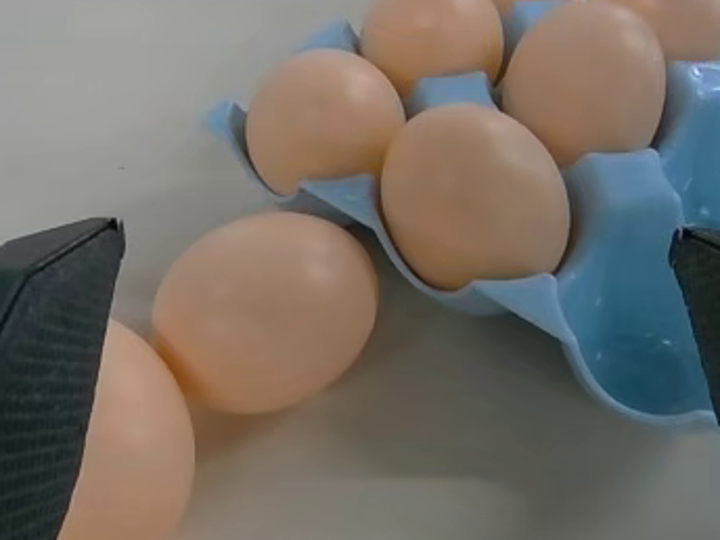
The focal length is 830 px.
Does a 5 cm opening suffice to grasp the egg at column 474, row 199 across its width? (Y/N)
Y
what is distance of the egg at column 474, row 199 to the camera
7 in
